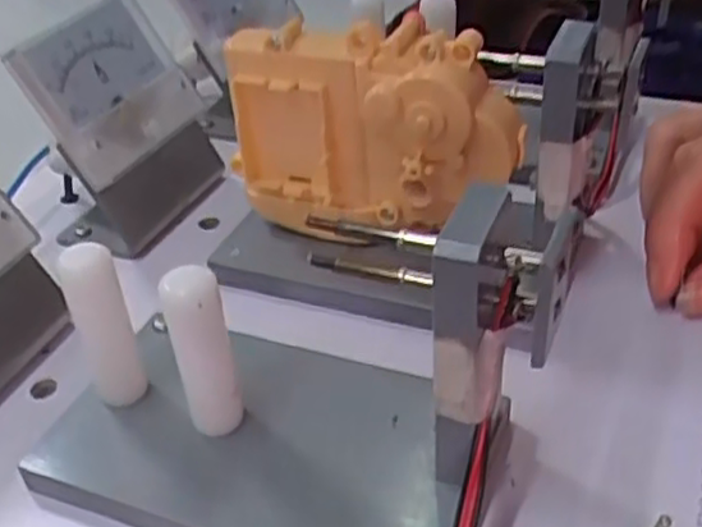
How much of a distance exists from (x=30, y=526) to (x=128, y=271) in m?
0.12

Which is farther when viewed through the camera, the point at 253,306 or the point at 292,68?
the point at 253,306

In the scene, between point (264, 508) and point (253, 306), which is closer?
point (264, 508)

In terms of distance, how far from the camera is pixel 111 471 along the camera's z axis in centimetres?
23.5

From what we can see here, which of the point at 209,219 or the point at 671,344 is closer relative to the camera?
the point at 671,344

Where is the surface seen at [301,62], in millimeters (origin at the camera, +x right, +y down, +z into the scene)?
(-16, -65, 276)

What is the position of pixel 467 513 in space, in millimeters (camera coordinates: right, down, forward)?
(28, 59, 203)

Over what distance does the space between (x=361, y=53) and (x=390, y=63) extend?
0.036 feet

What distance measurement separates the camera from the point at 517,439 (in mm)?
243

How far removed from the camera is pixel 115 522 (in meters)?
0.23

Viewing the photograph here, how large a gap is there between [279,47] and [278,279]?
0.08 meters

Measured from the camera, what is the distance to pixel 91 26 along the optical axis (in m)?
0.33

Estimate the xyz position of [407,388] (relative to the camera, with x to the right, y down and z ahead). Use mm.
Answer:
(16, 36, 251)

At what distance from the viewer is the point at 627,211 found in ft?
1.11

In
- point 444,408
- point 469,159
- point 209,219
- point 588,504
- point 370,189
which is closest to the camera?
point 444,408

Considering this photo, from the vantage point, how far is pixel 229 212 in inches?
14.01

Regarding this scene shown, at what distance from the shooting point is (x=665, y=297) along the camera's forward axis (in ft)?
0.92

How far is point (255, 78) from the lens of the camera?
0.933 ft

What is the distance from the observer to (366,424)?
23.9 cm

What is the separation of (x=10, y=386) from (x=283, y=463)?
0.333ft

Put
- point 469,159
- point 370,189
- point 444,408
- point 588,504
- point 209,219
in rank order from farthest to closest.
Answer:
point 209,219
point 370,189
point 469,159
point 588,504
point 444,408

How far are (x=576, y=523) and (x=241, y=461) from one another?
0.09 meters

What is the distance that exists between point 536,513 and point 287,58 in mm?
159
